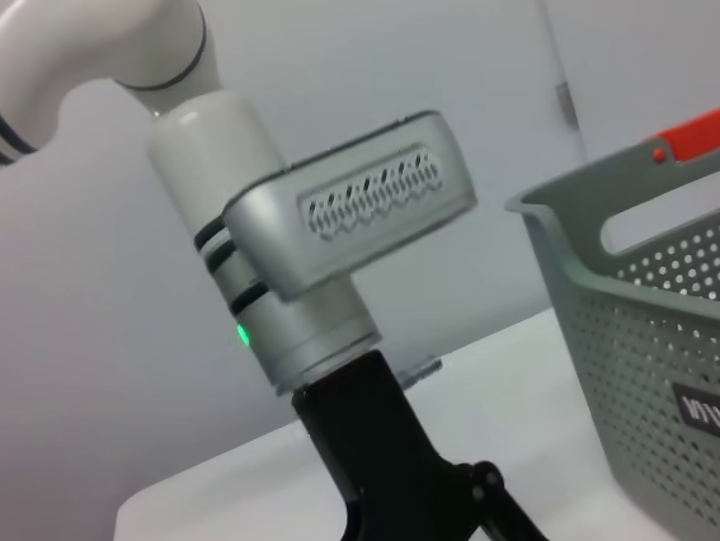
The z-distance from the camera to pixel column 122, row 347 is 81.7 centimetres.
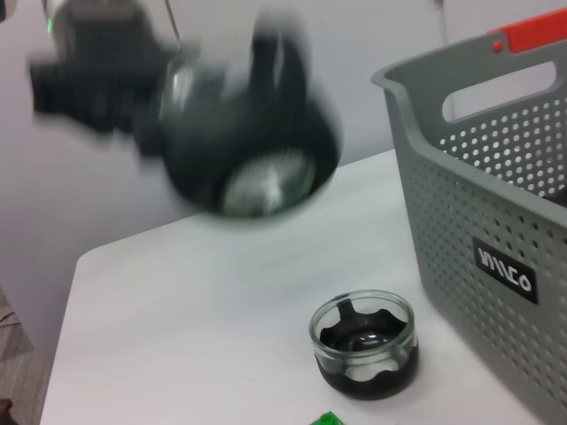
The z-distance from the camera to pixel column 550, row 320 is 28.0 centimetres.
